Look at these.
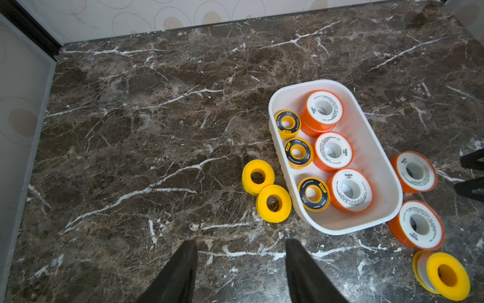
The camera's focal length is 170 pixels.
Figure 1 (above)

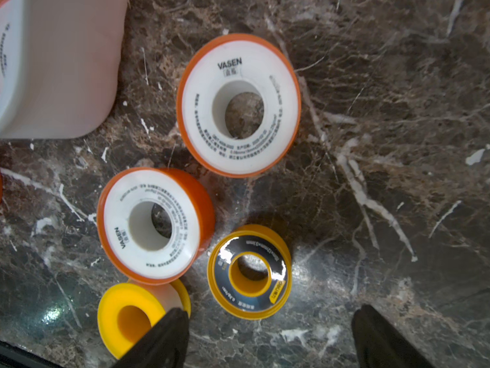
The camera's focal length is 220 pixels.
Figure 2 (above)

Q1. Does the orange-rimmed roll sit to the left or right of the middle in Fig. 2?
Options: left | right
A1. left

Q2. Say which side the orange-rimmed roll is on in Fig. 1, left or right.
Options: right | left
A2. right

